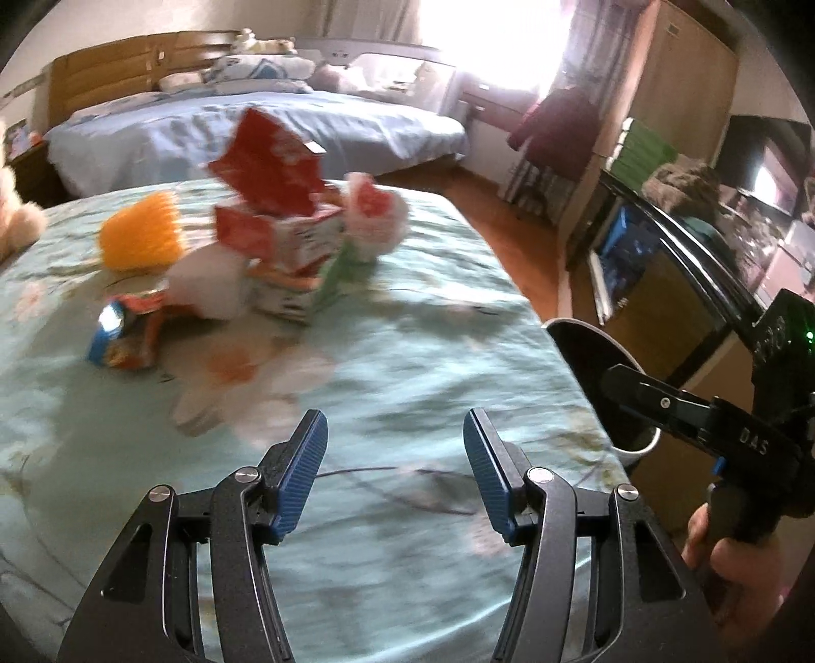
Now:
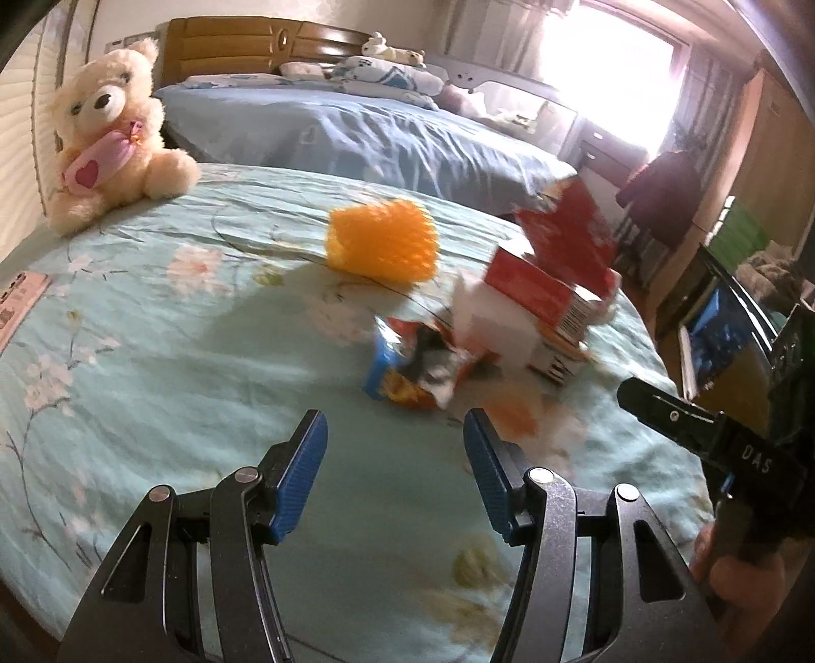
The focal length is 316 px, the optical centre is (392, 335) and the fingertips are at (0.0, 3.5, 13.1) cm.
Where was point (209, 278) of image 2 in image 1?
[37, 305]
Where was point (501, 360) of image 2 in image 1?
[205, 311]
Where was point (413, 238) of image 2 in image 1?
[154, 224]
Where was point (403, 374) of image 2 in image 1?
[114, 342]
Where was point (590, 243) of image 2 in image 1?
[281, 166]
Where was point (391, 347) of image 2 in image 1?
[112, 322]
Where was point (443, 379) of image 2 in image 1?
[143, 339]
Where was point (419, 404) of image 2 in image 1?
[128, 365]
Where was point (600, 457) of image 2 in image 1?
[353, 399]
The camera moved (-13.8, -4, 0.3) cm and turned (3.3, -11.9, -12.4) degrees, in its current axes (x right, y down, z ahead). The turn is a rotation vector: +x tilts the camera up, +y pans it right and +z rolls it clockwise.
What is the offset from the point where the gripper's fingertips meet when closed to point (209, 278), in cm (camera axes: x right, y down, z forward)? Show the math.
Same point in image 1: (37, 305)
Lens distortion: too large to triangulate
Depth by eye: about 19.9 cm
Right of the camera: about -13.3 cm
Down from the camera: about -4.1 cm
Offset = (right, down, depth) - fingertips = (-13.3, -4.1, 19.9) - (0.0, 3.5, 13.1) = (-13.3, -7.6, 6.8) cm
Between the fingers? no
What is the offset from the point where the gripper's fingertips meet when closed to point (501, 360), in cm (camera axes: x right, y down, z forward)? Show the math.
Same point in image 1: (205, 311)
Lens distortion: too large to triangulate
Depth by eye: about 18.2 cm
Right of the camera: about 6.6 cm
Down from the camera: about 1.5 cm
Offset = (right, down, depth) - fingertips = (6.6, 1.5, 18.2) - (0.0, 3.5, 13.1) = (6.6, -2.0, 5.1) cm
Between the fingers? no
